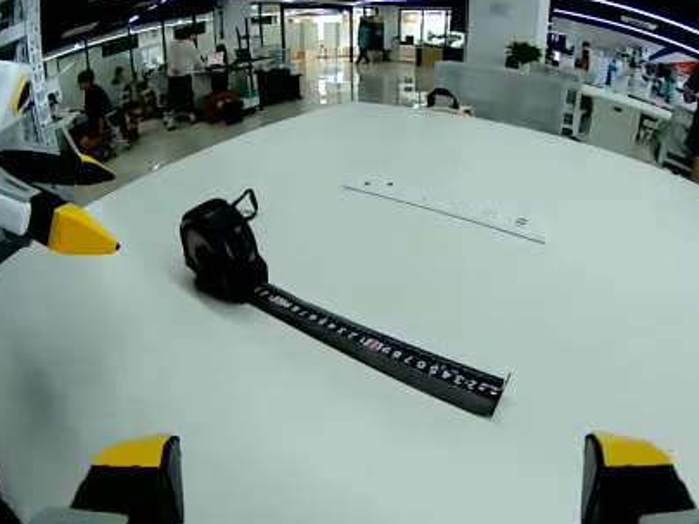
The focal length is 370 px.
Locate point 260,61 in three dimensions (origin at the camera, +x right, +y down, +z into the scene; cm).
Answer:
(-132.6, -283.9, 454.7)

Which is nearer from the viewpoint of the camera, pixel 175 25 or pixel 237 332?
pixel 237 332

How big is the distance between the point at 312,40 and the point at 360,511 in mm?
6397

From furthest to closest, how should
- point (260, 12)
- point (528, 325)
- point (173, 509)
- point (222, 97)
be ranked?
1. point (260, 12)
2. point (222, 97)
3. point (528, 325)
4. point (173, 509)

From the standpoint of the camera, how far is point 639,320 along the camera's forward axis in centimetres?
27.4

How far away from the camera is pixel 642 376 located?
0.729 feet

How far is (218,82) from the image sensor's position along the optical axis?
4465 mm

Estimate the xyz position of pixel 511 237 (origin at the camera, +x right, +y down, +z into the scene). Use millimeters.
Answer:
(193, -30, 407)

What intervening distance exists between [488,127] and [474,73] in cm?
27.1

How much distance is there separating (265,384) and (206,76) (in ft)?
17.429

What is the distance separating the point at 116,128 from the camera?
3415 mm

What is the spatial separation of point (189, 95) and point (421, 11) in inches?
148.99

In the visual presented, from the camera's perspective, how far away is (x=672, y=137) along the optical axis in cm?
188.9

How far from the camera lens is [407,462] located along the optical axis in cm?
20.0

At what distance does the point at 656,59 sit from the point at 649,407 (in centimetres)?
627.7

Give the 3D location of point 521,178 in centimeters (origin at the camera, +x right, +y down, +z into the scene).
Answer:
(28.8, -14.3, 55.8)

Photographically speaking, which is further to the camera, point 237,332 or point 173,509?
point 237,332

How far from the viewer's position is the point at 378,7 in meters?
5.011

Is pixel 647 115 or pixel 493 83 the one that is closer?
pixel 493 83

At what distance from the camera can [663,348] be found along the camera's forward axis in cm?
24.1

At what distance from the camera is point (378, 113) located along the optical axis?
0.985m

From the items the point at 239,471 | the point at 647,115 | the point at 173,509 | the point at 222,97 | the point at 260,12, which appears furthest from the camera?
the point at 260,12

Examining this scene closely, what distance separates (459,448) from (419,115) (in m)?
0.937
